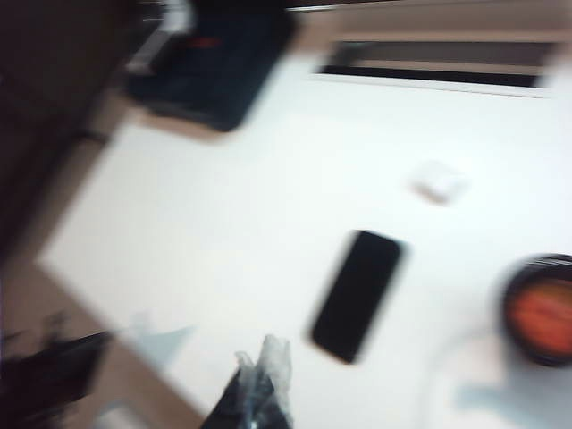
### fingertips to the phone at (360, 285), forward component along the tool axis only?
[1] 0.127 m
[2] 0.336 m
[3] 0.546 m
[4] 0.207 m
2

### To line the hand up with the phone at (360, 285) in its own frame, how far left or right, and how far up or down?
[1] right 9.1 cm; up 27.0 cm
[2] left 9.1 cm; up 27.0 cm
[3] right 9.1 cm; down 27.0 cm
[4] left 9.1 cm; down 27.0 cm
3

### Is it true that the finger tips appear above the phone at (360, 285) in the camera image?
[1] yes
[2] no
2

